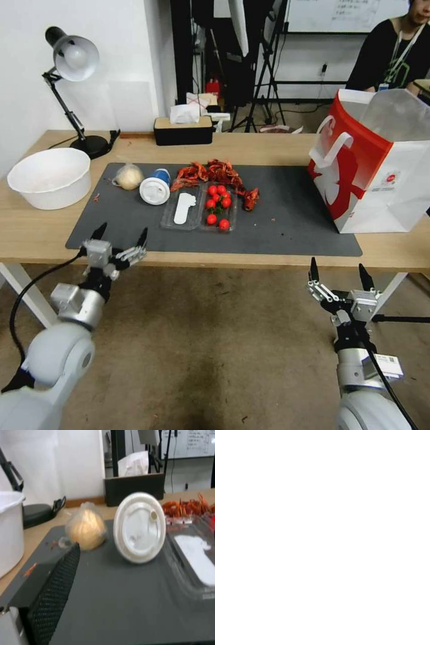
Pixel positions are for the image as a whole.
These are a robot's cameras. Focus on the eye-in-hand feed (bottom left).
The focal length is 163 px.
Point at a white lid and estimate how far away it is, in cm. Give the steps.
Location: (139, 527)
Edges: (113, 528), (165, 528)
Size in pixels = 165 - 113 = 52 px
Actual size ~ 8.6 cm
Distance from the camera = focal length * actual size / size in pixels = 163 * 8.6 / 52 = 27.0 cm
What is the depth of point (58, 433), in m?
0.59
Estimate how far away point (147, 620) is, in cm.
18.6
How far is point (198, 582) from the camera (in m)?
0.21
